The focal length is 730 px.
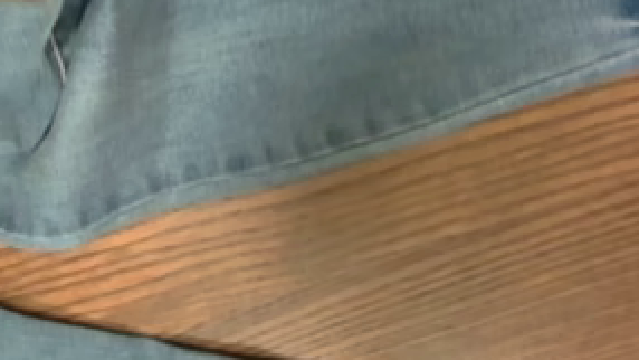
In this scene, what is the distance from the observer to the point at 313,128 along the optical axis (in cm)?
34.0

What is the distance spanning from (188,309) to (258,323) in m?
0.035

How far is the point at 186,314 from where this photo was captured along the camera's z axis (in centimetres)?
36.2

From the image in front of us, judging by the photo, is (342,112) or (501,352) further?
(501,352)

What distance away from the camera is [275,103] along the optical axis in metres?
0.337

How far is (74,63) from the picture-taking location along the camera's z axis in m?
0.329

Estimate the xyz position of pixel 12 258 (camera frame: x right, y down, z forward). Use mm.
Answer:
(-157, 41, 353)

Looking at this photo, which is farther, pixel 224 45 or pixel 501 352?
pixel 501 352

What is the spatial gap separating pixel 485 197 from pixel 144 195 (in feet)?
0.516

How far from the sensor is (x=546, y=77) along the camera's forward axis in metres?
0.337

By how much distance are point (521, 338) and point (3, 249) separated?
0.837 feet

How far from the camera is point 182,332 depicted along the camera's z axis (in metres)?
0.364

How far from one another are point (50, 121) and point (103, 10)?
0.197 ft

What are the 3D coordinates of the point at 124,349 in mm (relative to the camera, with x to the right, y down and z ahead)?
(-99, 87, 361)

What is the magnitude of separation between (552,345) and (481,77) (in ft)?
0.426

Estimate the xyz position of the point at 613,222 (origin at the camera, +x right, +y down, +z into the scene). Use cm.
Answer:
(12.6, 1.8, 35.5)

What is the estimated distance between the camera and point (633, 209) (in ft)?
1.162

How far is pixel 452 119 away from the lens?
341 millimetres

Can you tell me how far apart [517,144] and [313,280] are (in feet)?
0.362

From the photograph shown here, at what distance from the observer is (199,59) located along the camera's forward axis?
33.2cm
